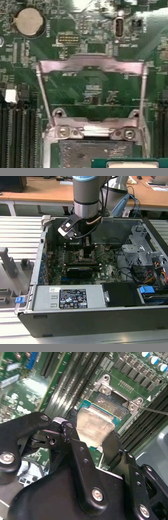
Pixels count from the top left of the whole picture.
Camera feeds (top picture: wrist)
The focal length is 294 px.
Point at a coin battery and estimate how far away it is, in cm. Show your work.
Pixel: (29, 21)
Opposite edges: (16, 12), (42, 31)
Size in pixels = √((42 - 16)² + (31 - 12)²) = 32 px
Actual size ≈ 2.4 cm
Distance from the camera = focal length · actual size / size in pixels = 294 · 2.4 / 32 = 22.1 cm
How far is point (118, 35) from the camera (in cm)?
20.1
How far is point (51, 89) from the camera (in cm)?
21.2
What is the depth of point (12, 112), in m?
0.207
